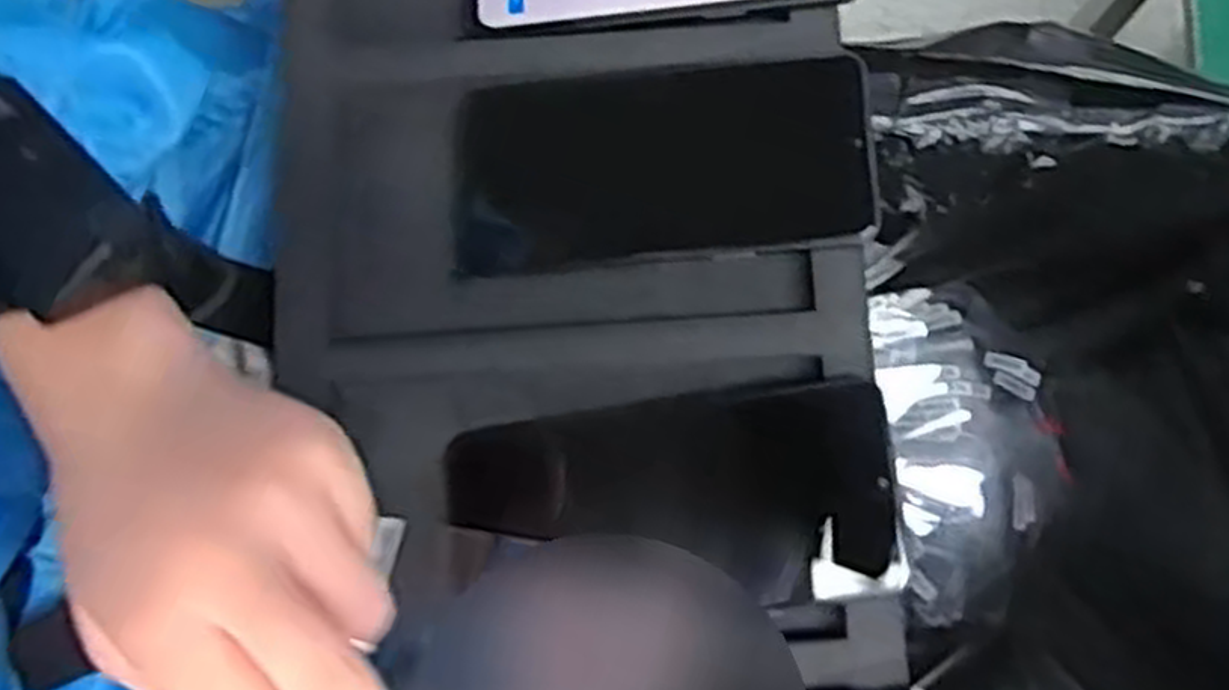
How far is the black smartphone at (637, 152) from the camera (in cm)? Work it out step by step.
Opposite edges: (452, 186), (871, 146)
True span across the line of sight ~ 16.6 cm
Apparent span = sqrt((871 - 452)**2 + (186 - 146)**2) = 421 px
Focal length ~ 1150 px
Depth = focal length * true span / apparent span = 1150 * 16.6 / 421 = 45.3 cm
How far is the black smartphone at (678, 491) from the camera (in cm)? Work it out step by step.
Opposite edges: (449, 523), (890, 462)
True span across the line of sight ~ 16.3 cm
Apparent span = sqrt((890 - 449)**2 + (523 - 462)**2) = 445 px
Depth = focal length * true span / apparent span = 1150 * 16.3 / 445 = 42.1 cm
